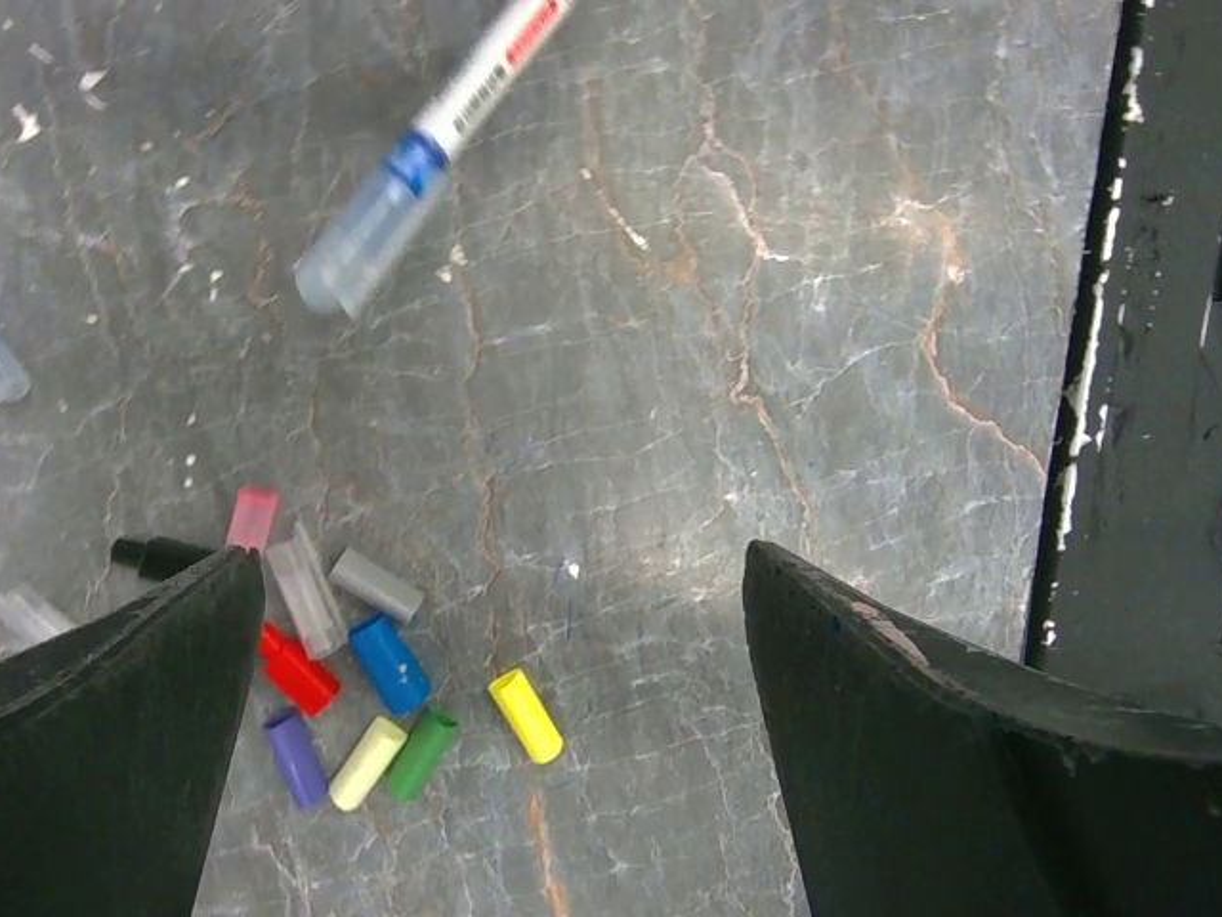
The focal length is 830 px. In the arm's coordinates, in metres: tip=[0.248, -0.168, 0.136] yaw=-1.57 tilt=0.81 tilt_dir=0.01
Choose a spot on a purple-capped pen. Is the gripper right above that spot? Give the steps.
Purple-capped pen: at (287, 734)
Where the gripper would land: (510, 490)
Error right in the image ≈ -0.075 m
Error up in the image ≈ -0.079 m
Image right, in the arm's axes = (cos(yaw), sin(yaw)) = (cos(-1.57), sin(-1.57)) = (0.001, -1.000)
Image up, in the arm's axes = (-sin(yaw), cos(yaw)) = (1.000, 0.001)
Move = error right × image right + error up × image up = -0.075 × (0.001, -1.000) + (-0.079) × (1.000, 0.001) = (-0.079, 0.075) m
New position = tip + move = (0.248, -0.168) + (-0.079, 0.075) = (0.169, -0.093) m
Length of the move = √((-0.079)² + 0.075²) = 0.109 m
Lined up (within 0.02 m)? 0.109 ≥ 0.02, so no
